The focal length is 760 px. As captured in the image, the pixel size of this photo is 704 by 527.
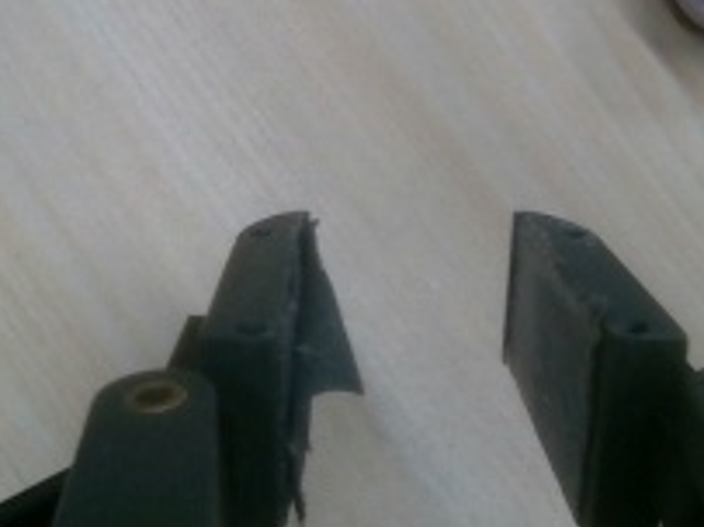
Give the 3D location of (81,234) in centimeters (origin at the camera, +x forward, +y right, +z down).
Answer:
(13.7, -4.9, -0.5)

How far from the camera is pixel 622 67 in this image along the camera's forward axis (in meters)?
0.174

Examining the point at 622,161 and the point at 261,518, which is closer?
the point at 261,518

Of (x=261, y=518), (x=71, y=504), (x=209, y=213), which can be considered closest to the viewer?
(x=71, y=504)

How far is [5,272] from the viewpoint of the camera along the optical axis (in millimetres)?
133

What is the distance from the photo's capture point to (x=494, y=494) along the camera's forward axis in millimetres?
145

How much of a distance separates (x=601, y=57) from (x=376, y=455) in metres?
0.104

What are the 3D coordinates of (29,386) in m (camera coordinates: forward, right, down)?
(0.130, -0.055, 0.021)

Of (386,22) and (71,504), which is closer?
(71,504)

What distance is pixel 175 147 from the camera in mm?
144

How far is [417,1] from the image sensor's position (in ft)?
0.539

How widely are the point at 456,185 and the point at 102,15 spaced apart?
79mm

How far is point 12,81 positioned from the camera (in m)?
0.140

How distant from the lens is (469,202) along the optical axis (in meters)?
0.157

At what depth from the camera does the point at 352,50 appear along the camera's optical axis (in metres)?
0.158

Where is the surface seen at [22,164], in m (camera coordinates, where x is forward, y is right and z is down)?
(0.137, -0.061, -0.018)

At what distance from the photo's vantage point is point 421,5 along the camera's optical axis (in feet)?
0.539

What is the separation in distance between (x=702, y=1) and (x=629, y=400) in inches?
5.52

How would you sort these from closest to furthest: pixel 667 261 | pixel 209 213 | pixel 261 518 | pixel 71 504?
pixel 71 504
pixel 261 518
pixel 209 213
pixel 667 261

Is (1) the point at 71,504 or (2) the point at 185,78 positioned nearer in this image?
(1) the point at 71,504

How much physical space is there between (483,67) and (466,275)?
0.155ft

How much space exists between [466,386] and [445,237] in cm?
3.0
